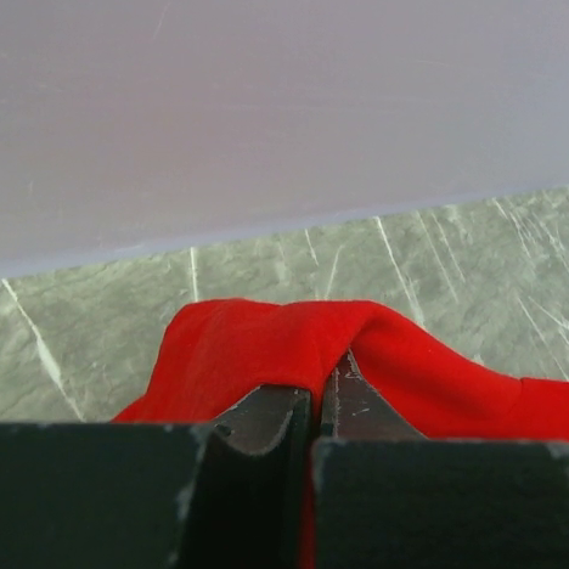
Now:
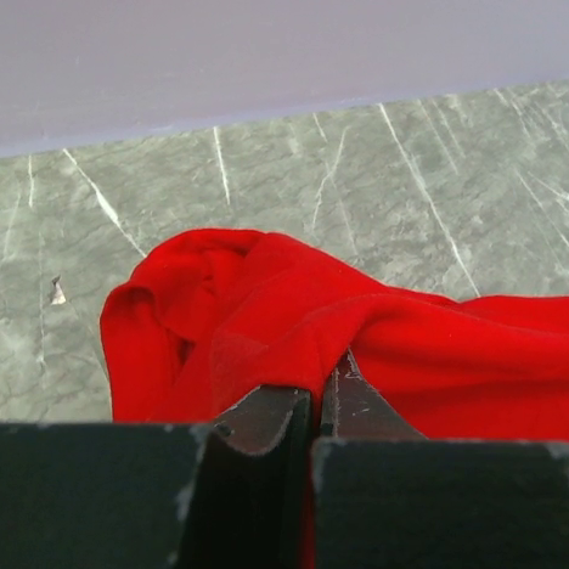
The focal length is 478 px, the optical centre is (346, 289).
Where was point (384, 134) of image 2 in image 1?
[381, 254]
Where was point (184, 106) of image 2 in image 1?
[158, 227]
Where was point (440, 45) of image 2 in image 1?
[444, 161]
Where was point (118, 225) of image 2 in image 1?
[59, 385]
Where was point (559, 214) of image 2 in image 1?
[562, 348]
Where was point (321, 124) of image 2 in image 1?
[313, 243]
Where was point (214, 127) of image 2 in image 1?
[191, 247]
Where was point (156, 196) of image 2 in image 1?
[112, 342]
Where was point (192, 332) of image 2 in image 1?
hidden
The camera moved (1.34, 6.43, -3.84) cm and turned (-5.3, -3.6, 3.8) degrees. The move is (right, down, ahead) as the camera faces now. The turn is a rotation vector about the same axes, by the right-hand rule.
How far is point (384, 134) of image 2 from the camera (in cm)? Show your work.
Same point in image 1: (381, 254)
Lens distortion: small
Corrected for the turn = (381, 254) rotated by (5.3, 3.6, -3.8) degrees = (408, 205)
Parallax in y = 205 - 134 = 71 px
Pixels from centre = 205 - 289 = -84 px
Depth = (focal length · move down - pixels from centre · move ahead) / parallax = (478 · 6.43 - (-84) · (-3.84)) / 71 = (3073.54 - 322.56) / 71 = 2750.98 / 71 = 38.7 cm
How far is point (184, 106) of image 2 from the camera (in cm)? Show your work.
Same point in image 1: (158, 227)
Lens distortion: small
Corrected for the turn = (158, 227) rotated by (5.3, 3.6, -3.8) degrees = (184, 195)
Parallax in y = 195 - 106 = 89 px
Pixels from centre = 195 - 289 = -94 px
Depth = (focal length · move down - pixels from centre · move ahead) / parallax = (478 · 6.43 - (-94) · (-3.84)) / 89 = (3073.54 - 360.96) / 89 = 2712.58 / 89 = 30.5 cm
